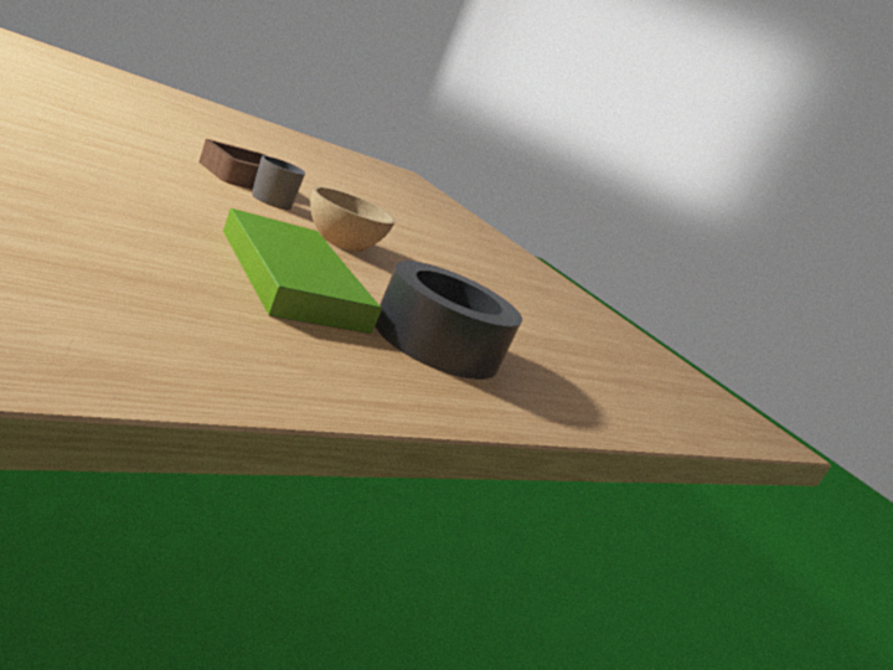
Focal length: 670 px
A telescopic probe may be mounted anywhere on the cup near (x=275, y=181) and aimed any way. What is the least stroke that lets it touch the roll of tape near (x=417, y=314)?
approx. 0.23 m

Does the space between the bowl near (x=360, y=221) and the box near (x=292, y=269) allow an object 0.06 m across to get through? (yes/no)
no

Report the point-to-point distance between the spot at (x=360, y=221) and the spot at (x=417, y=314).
approx. 0.20 m

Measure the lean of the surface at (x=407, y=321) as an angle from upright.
approx. 0 degrees

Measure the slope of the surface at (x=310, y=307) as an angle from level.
approx. 90 degrees

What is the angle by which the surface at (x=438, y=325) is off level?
approx. 90 degrees

